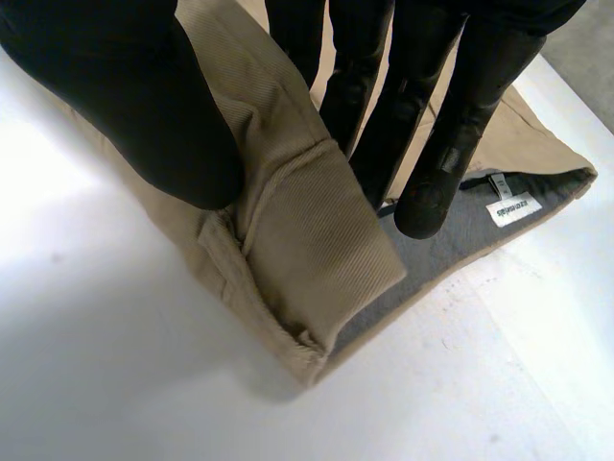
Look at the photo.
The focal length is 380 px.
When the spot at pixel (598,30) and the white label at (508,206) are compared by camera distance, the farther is the spot at pixel (598,30).
